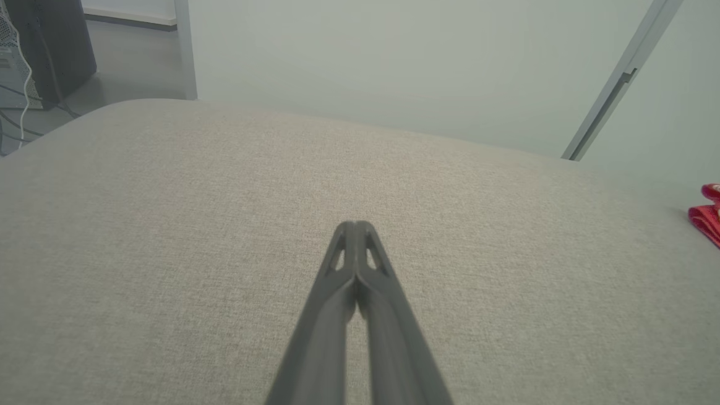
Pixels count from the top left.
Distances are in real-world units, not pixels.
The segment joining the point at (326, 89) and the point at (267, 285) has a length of six hundred millimetres.
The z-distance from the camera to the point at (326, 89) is seven hundred four millimetres.
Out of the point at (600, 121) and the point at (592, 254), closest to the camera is the point at (592, 254).
